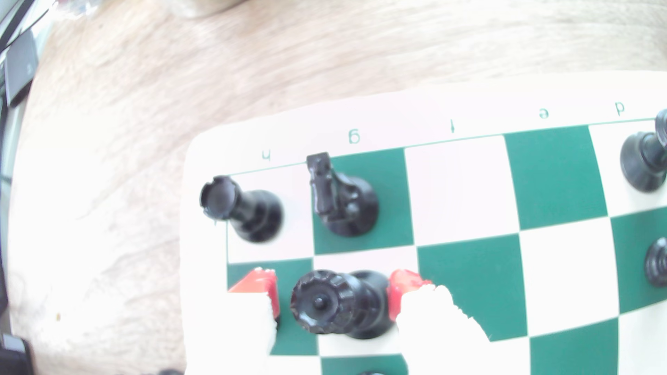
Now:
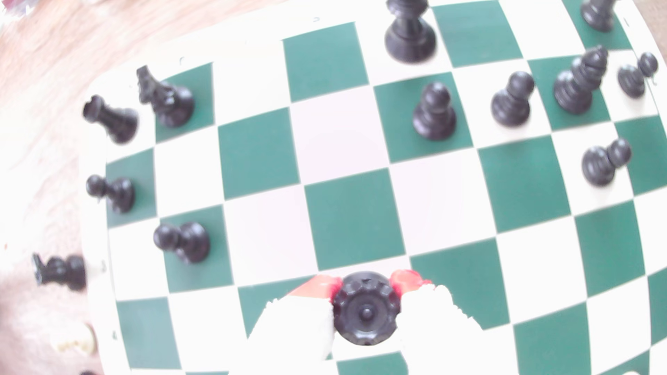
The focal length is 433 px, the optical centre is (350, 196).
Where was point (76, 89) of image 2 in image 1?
[170, 137]
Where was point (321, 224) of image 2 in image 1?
out of view
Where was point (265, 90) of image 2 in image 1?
[486, 205]
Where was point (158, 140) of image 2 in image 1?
[321, 249]
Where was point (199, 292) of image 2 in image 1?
out of view
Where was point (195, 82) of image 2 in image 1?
[378, 174]
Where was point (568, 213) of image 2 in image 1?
out of view
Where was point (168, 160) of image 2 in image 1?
hidden
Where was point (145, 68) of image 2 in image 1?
[326, 160]
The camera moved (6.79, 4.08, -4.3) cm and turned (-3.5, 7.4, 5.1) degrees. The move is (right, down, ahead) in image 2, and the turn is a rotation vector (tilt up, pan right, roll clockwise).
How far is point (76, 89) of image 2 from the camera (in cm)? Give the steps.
Same point in image 1: (170, 137)
Lens distortion: too large to triangulate
Depth by eye ≈ 21.9 cm
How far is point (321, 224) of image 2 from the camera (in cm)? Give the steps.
Same point in image 1: out of view, so can't triangulate
Depth by eye ≈ 17.8 cm
